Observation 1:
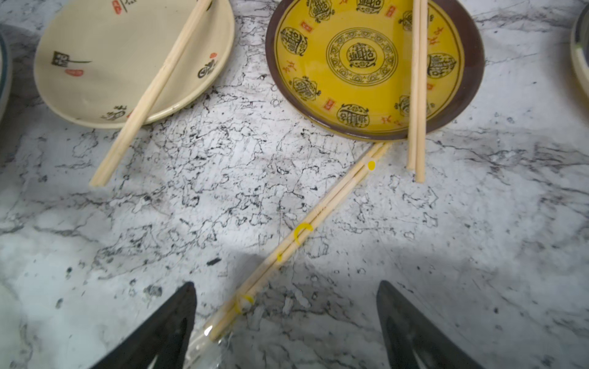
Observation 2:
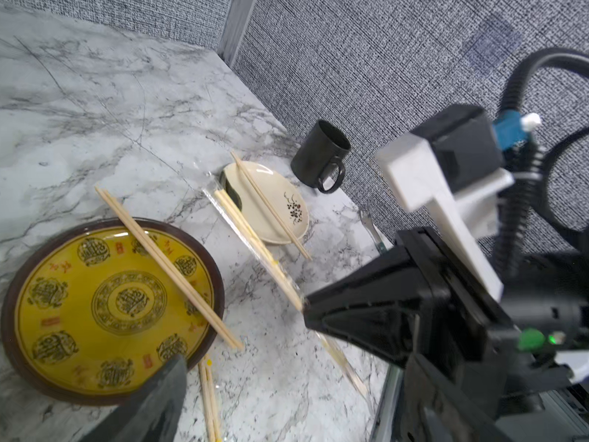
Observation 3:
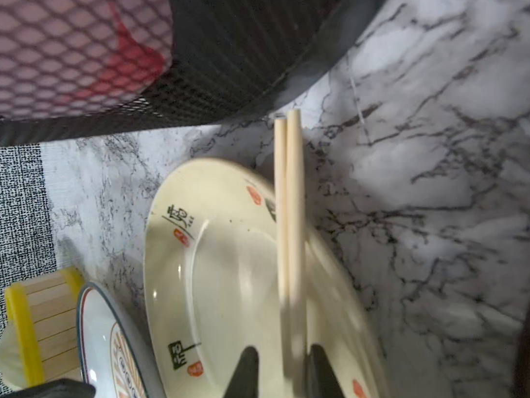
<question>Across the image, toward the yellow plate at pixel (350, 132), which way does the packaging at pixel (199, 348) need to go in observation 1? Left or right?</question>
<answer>right</answer>
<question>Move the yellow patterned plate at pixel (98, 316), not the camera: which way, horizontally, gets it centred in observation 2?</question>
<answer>right</answer>
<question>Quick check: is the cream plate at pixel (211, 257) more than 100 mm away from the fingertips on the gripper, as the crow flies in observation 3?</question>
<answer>nope</answer>
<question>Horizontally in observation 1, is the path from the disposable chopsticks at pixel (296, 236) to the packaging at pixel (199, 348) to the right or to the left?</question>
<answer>left</answer>
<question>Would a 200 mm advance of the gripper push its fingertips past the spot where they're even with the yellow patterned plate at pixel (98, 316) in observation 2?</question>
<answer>yep</answer>
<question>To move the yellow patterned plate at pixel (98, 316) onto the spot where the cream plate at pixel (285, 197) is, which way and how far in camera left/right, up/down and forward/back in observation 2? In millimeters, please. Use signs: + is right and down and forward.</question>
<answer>(140, -110, 219)</answer>
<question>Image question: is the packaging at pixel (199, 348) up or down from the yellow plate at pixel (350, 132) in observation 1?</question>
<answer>down</answer>
